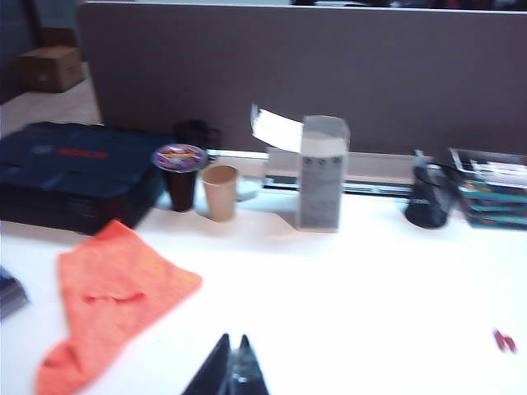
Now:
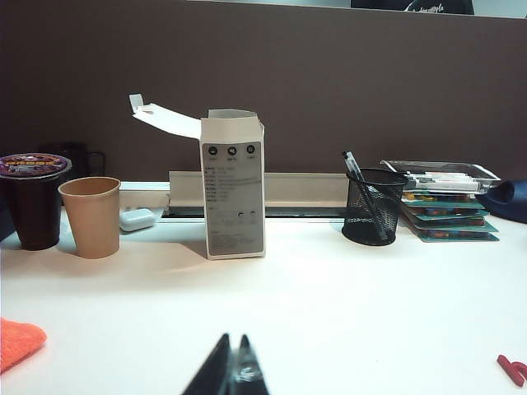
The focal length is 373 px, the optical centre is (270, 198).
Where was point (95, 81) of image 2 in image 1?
[214, 75]
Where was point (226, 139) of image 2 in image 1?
[318, 153]
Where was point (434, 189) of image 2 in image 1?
[492, 182]
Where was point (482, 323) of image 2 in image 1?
[494, 305]
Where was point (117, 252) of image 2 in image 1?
[235, 218]
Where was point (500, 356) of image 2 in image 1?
[496, 331]
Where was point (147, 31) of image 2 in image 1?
[256, 35]
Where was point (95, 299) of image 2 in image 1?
[227, 256]
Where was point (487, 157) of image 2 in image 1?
out of view
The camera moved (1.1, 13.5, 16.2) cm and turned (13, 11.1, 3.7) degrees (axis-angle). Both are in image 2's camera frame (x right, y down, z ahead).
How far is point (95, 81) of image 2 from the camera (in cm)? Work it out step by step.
Match in image 1: (214, 75)
Lens distortion: small
Corrected for the turn = (214, 75) rotated by (-13, -11.1, -3.7) degrees = (136, 166)
Parallax in y = 166 - 81 = 85 px
Pixels from centre = 166 - 198 = -32 px
Depth = (focal length * move down - pixels from centre * move ahead) / parallax = (373 * 13.5 - (-32) * 16.2) / 85 = (5035.5 - (-518.4)) / 85 = 5553.9 / 85 = 65.3 cm
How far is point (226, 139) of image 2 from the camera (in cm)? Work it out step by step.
Match in image 1: (318, 153)
Lens distortion: small
Corrected for the turn = (318, 153) rotated by (-13, -11.1, -3.7) degrees = (245, 238)
Parallax in y = 238 - 139 = 99 px
Pixels from centre = 238 - 198 = 40 px
Depth = (focal length * move down - pixels from centre * move ahead) / parallax = (373 * 13.5 - 40 * 16.2) / 99 = (5035.5 - 648) / 99 = 4387.5 / 99 = 44.3 cm
